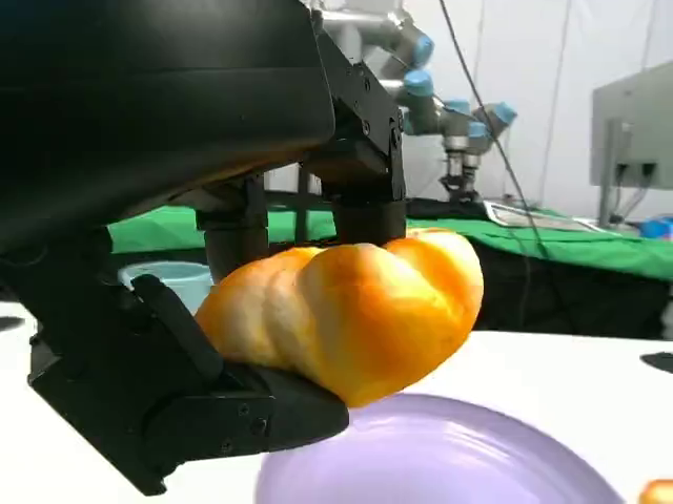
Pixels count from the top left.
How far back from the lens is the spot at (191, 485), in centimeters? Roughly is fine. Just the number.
25
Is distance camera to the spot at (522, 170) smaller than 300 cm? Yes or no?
Yes.
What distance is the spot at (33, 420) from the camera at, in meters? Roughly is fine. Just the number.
0.31
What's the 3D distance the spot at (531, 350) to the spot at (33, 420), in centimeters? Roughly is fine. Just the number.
50
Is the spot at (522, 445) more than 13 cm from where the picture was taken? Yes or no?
Yes.
